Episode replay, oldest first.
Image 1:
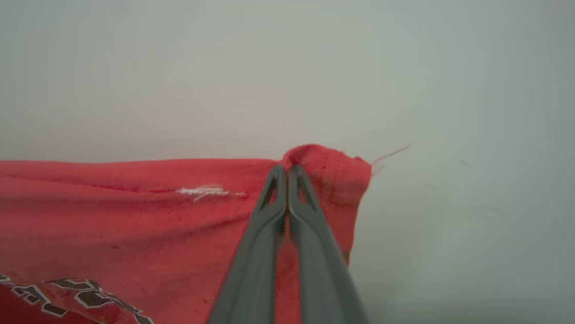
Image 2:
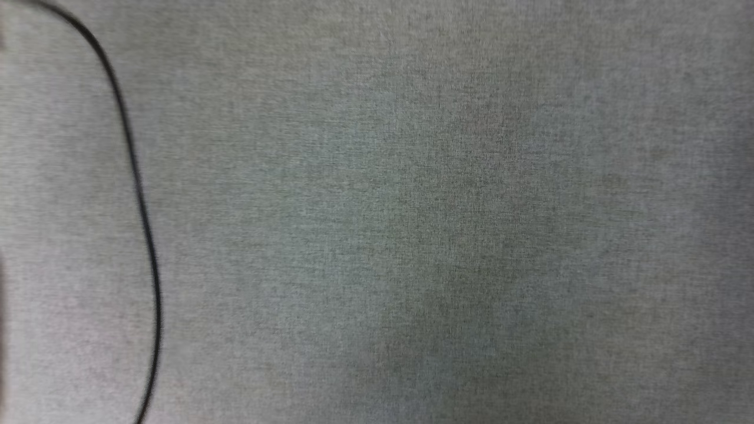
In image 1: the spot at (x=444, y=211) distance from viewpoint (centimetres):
22.9
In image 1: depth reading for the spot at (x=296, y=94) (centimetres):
18.7
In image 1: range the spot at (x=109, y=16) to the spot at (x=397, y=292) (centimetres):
37.5
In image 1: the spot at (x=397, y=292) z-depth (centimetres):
28.6
